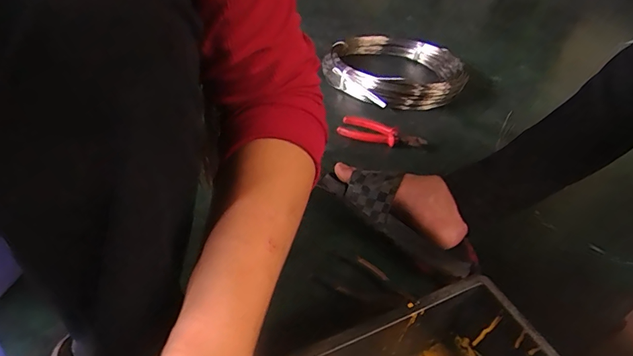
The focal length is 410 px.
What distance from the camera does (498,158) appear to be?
2.177 ft

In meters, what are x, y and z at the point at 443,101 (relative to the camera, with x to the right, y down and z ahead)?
(0.326, -0.197, 1.059)

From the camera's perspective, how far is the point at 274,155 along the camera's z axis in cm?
24.1

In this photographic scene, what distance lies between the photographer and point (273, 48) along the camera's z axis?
0.796 feet

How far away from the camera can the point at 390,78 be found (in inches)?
38.72

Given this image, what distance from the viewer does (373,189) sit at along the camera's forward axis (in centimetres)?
64.8

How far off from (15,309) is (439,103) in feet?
3.11

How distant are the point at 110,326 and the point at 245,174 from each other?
137 mm

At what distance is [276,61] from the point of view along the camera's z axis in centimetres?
25.1

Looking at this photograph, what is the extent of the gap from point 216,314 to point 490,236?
25.62 inches

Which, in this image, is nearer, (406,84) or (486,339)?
(486,339)

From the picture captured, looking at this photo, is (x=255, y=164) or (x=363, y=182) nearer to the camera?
(x=255, y=164)

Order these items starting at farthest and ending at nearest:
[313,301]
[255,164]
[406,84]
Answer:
[406,84], [313,301], [255,164]

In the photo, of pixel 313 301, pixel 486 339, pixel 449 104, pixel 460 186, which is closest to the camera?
pixel 486 339

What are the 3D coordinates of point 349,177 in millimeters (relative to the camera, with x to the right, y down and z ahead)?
(53, -1, 657)

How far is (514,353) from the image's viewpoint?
43.1 cm

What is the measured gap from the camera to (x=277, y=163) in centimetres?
23.8

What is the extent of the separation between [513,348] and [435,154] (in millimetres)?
487

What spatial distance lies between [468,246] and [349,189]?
0.21 m

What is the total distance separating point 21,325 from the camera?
0.48m

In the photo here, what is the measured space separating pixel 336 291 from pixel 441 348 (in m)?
0.15

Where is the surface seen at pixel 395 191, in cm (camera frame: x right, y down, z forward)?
(12.0, 2.0, 62.8)

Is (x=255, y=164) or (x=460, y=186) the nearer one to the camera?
(x=255, y=164)
